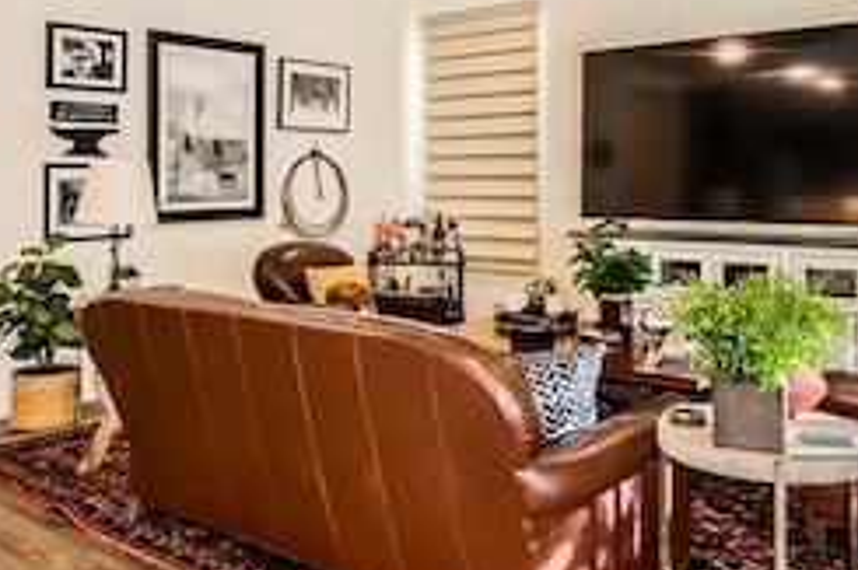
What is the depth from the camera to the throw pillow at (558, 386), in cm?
237.7
